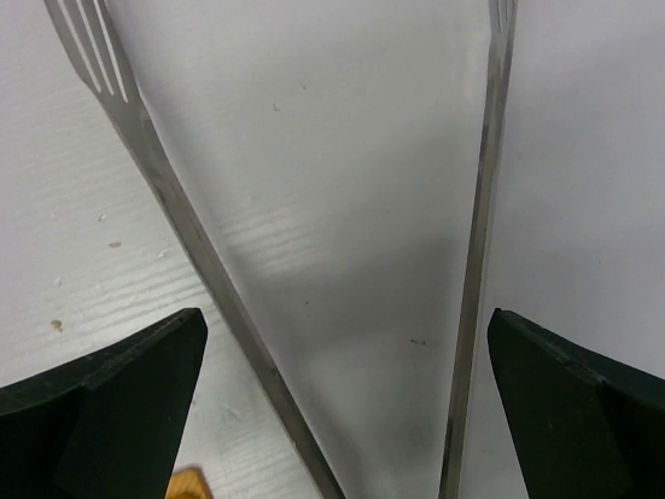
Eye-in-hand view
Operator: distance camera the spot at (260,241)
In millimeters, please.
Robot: 180 millimeters.
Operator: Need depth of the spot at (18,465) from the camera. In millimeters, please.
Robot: 70 millimeters.
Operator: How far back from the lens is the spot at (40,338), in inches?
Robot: 7.1 inches.
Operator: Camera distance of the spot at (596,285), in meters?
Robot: 0.180 meters.
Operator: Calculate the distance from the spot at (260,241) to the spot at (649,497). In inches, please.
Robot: 5.5 inches.
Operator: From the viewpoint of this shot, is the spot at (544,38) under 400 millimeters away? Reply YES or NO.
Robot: YES.
